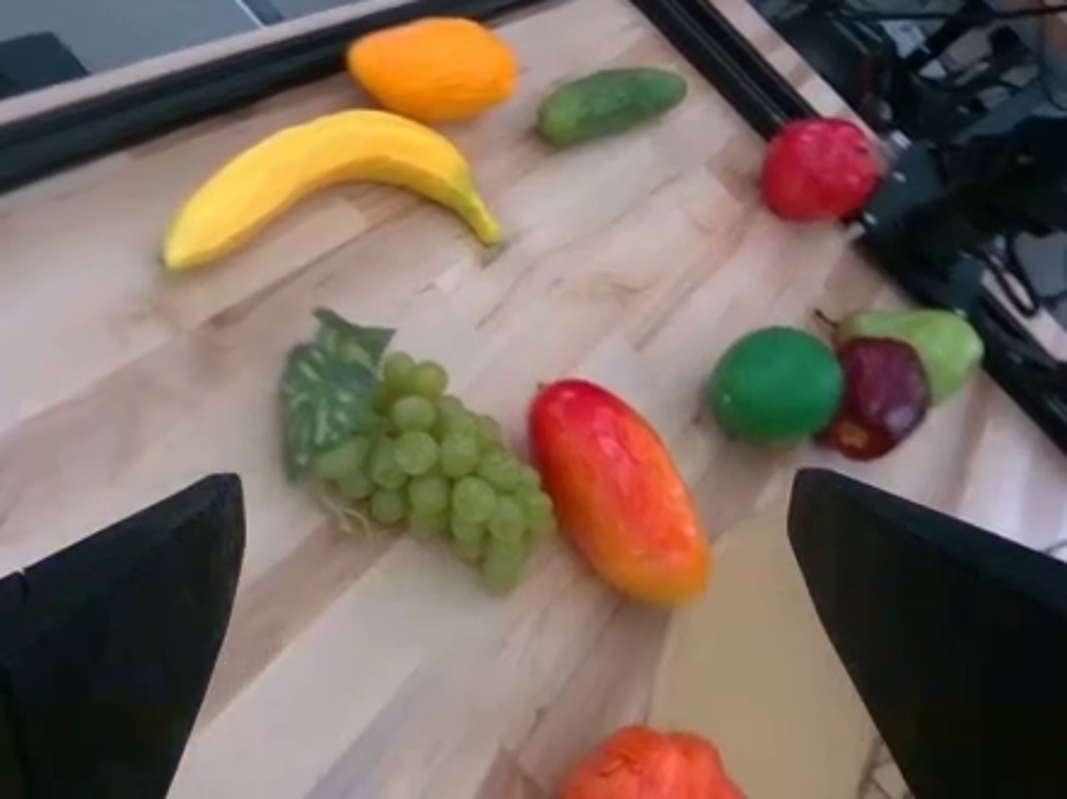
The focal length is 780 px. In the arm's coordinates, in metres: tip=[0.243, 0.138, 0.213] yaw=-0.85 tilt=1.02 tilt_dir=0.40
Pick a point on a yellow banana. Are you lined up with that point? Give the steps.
Yellow banana: pixel (356, 146)
Spot straight below the gripper: (194, 740)
Offset right in the picture ≈ 0.024 m
Offset up in the picture ≈ 0.281 m
Picture right, in the arm's axes = (cos(yaw), sin(yaw)) = (cos(-0.85), sin(-0.85)) = (0.660, -0.751)
Picture up, in the arm's axes = (-sin(yaw), cos(yaw)) = (0.751, 0.660)
Move = offset right × picture right + offset up × picture up = 0.024 × (0.660, -0.751) + 0.281 × (0.751, 0.660) = (0.227, 0.167) m
Target = tip + move = (0.243, 0.138) + (0.227, 0.167) = (0.470, 0.305) m
Distance to move = √(0.227² + 0.167²) = 0.282 m
Lined up (within 0.02 m)? 0.282 ≥ 0.02, so no
